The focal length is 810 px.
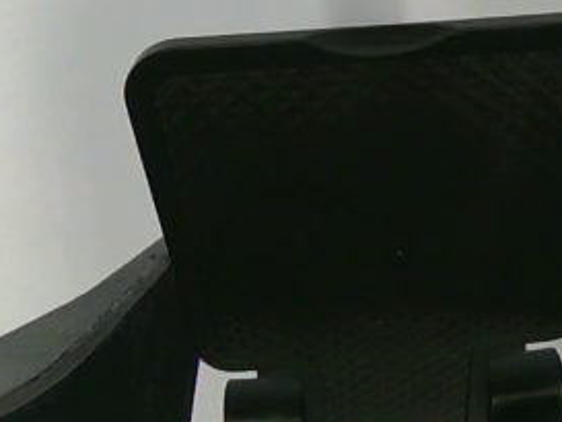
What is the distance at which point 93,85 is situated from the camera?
34.2 centimetres

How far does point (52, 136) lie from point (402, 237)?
24.5cm

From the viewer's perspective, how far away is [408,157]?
12.1 centimetres

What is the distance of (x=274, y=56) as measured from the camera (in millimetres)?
112

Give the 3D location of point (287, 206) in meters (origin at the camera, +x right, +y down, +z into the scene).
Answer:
(0.001, -0.001, 0.127)

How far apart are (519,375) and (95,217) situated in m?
0.230

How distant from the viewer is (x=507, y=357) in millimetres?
153

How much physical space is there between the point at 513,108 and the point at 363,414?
72 mm

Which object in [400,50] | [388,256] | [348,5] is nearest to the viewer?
[400,50]

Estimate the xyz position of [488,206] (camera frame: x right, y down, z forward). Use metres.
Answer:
(0.033, -0.001, 0.126)

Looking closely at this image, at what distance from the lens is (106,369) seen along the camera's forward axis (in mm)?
97

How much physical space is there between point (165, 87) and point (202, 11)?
0.228 meters

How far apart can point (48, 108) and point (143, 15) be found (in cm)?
5.4

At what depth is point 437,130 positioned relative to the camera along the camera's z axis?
0.119 meters

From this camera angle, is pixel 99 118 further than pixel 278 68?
Yes

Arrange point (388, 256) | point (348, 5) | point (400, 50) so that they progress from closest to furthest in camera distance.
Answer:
point (400, 50) < point (388, 256) < point (348, 5)

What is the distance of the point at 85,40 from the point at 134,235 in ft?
0.271

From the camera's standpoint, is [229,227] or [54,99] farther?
[54,99]

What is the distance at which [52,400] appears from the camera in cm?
8.4

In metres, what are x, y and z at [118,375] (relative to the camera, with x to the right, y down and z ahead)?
(-0.019, 0.019, 0.100)

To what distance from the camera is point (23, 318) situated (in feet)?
1.164

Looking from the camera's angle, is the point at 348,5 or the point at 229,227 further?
the point at 348,5

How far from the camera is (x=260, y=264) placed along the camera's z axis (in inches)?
5.28
